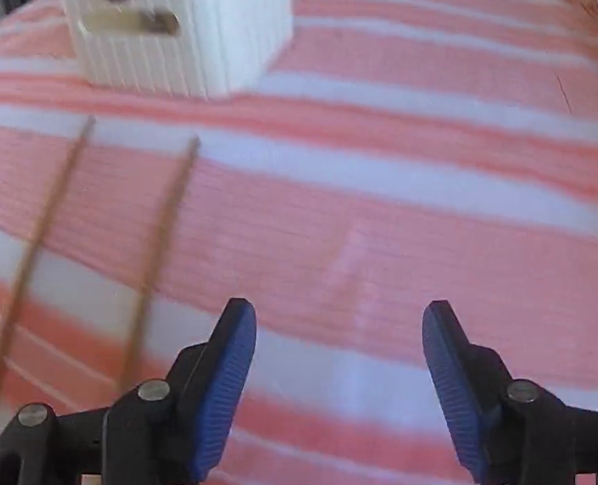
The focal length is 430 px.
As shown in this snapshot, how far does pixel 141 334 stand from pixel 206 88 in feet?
0.567

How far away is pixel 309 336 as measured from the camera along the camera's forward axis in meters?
0.171

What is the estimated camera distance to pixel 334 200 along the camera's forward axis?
216mm

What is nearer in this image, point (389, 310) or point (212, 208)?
point (389, 310)

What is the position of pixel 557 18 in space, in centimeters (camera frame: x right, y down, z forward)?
(29.1, -24.9, 36.8)

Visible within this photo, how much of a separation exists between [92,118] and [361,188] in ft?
0.668

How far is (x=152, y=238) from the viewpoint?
0.678ft

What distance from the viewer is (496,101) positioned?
0.855 feet

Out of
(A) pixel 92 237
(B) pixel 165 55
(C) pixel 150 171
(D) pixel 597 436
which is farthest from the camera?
(B) pixel 165 55

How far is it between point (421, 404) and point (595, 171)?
0.180m

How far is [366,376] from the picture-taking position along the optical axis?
159 mm

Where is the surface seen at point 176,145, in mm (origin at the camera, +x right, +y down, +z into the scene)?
(-76, -58, 251)

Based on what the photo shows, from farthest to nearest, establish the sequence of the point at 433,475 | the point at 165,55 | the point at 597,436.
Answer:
the point at 165,55, the point at 433,475, the point at 597,436

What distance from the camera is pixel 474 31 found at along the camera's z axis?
0.334 m

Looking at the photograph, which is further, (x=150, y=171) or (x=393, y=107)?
(x=393, y=107)

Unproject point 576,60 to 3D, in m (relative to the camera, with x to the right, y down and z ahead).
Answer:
(0.244, -0.156, 0.293)

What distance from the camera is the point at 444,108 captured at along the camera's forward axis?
25.9cm

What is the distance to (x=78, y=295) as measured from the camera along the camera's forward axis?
18.6 centimetres

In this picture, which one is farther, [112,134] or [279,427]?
[112,134]

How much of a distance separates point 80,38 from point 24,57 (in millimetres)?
172

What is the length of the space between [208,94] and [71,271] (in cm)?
15.0

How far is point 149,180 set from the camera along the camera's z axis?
0.233 metres

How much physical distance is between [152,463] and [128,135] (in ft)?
0.797
